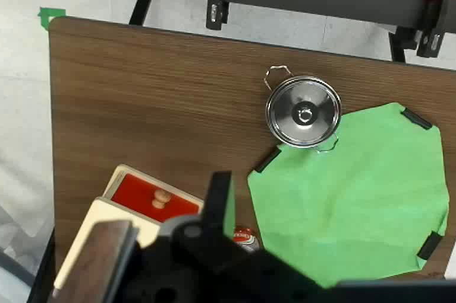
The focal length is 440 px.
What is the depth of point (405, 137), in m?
0.650
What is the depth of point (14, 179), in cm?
143.3
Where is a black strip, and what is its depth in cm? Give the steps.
Location: (434, 239)
Endpoints: (421, 258), (437, 233)
Size in pixels = √((437 − 421)² + (258 − 233)²) = 30 px
Actual size ≈ 4.9 cm
Distance = focal length × actual size / size in pixels = 440 × 4.9 / 30 = 71.9 cm
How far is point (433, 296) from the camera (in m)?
0.098
